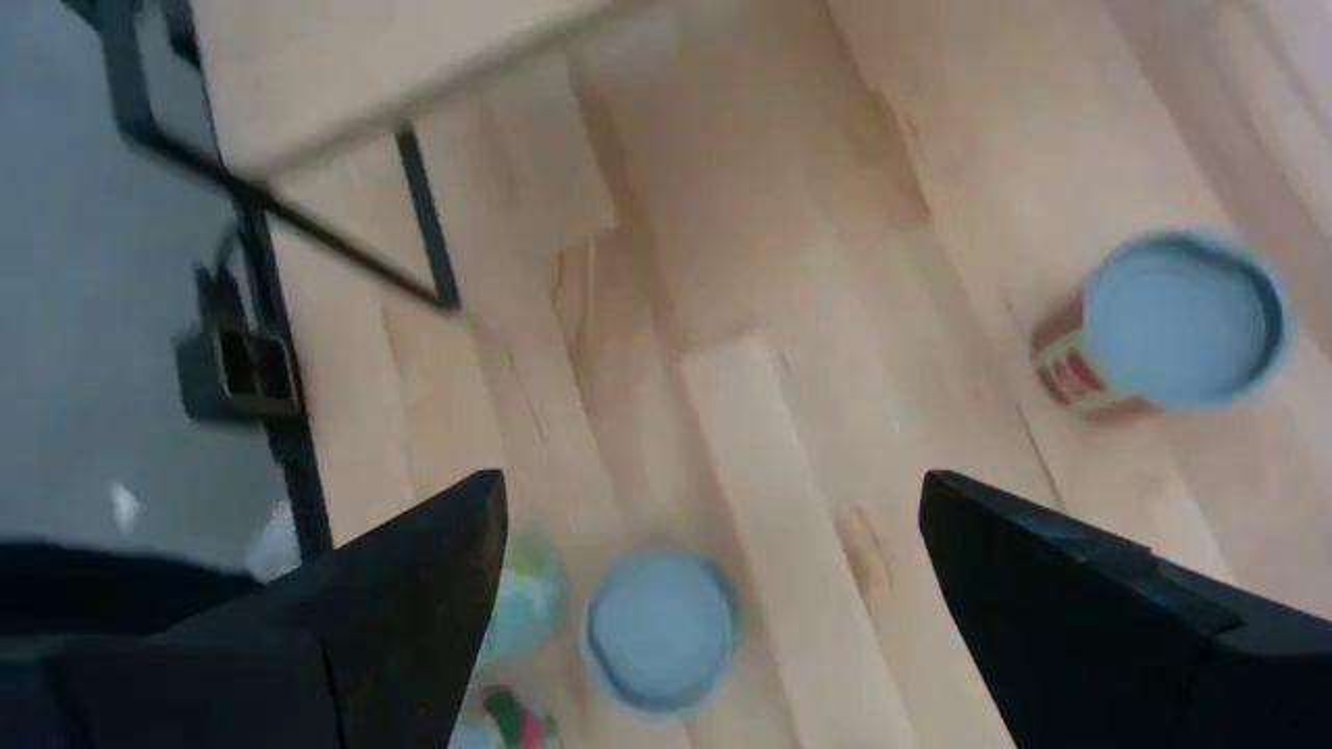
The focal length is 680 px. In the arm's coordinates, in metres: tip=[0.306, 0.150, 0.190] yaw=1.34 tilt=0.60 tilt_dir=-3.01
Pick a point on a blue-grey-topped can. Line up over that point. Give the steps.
Blue-grey-topped can: at (658, 616)
Going straight down, the gripper lands at: (791, 508)
Error right in the image ≈ -0.052 m
Error up in the image ≈ -0.044 m
Image right, in the arm's axes = (cos(yaw), sin(yaw)) = (cos(1.34), sin(1.34)) = (0.229, 0.973)
Image up, in the arm's axes = (-sin(yaw), cos(yaw)) = (-0.973, 0.229)
Move = error right × image right + error up × image up = -0.052 × (0.229, 0.973) + (-0.044) × (-0.973, 0.229) = (0.031, -0.061) m
Target = tip + move = (0.306, 0.150) + (0.031, -0.061) = (0.337, 0.089) m
Length of the move = √(0.031² + (-0.061)²) = 0.068 m
Lined up to begin with (within 0.02 m)? 0.068 ≥ 0.02, so no
